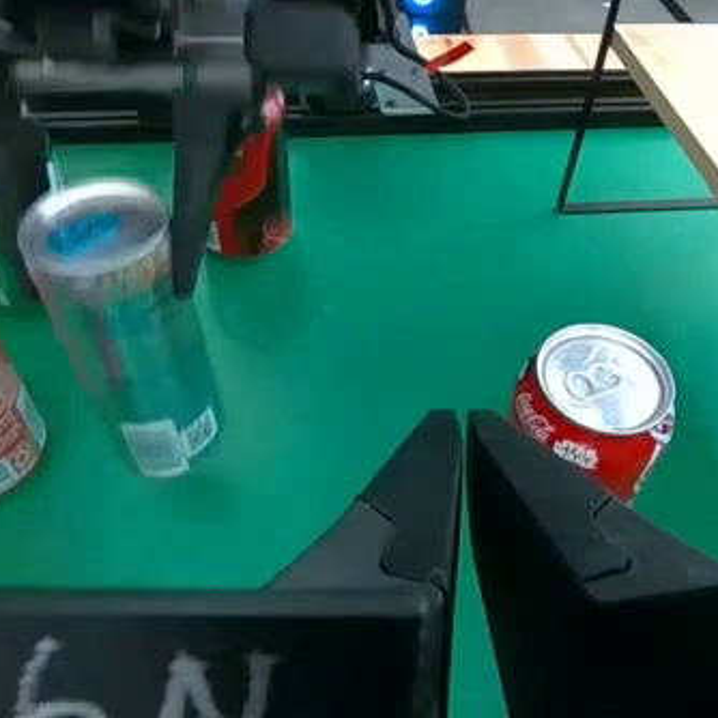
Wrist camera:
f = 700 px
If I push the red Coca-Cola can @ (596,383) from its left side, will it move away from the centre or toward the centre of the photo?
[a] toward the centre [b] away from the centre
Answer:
b
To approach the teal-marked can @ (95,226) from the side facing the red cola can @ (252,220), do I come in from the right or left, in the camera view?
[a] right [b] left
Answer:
a
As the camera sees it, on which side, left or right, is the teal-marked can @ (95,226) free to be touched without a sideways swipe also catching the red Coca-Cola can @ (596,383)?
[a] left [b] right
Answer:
a
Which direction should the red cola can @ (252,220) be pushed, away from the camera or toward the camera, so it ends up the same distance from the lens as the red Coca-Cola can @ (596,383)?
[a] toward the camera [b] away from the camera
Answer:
a
